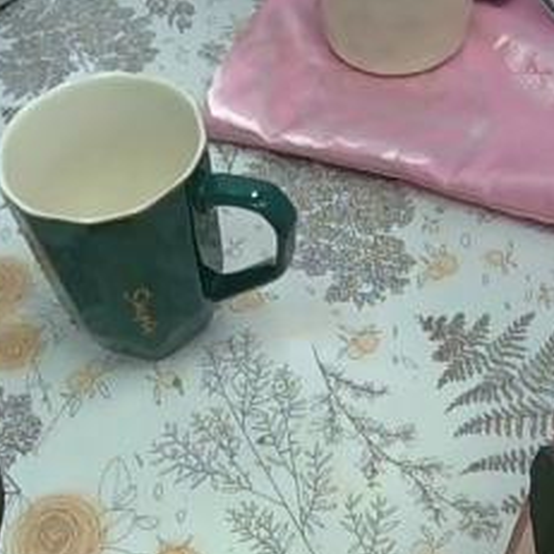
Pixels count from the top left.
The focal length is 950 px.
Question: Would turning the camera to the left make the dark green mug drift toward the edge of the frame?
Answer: No.

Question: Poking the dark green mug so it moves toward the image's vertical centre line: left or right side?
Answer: Left.

